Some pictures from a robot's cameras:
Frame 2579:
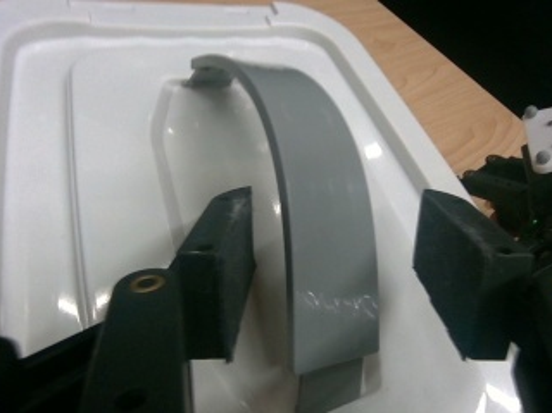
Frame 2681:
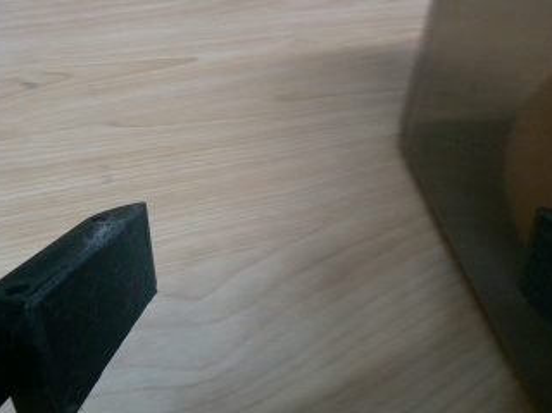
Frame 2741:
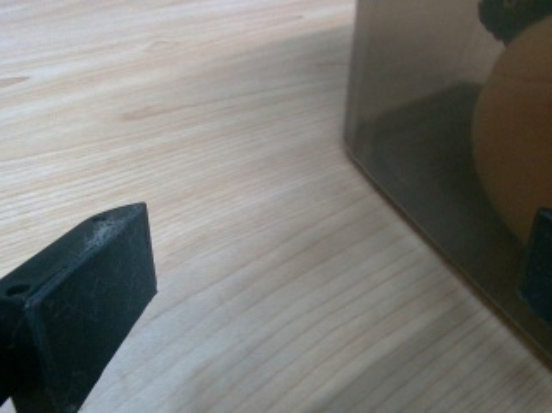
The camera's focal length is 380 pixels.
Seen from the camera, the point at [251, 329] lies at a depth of 13.0cm.
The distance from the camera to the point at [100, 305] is 7.2cm.
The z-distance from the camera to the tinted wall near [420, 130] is 13.4cm.
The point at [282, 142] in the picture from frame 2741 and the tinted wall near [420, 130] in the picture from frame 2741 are 7.3cm apart.
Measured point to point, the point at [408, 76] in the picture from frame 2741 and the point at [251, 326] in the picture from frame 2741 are 10.3cm apart.
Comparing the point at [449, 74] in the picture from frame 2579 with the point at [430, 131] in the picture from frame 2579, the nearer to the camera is the point at [430, 131] in the picture from frame 2579.
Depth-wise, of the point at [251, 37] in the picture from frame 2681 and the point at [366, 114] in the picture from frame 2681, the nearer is the point at [366, 114] in the picture from frame 2681.
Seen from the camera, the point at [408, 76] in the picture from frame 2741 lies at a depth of 12.9cm.
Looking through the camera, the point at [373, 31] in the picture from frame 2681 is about 28.0cm away.
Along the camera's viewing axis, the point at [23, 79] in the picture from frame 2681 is 22.0cm out.
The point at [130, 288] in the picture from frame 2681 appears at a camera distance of 8.3cm.
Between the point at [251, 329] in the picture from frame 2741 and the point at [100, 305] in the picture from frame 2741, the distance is 6.7cm.
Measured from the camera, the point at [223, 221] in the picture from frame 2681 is 16.4cm away.
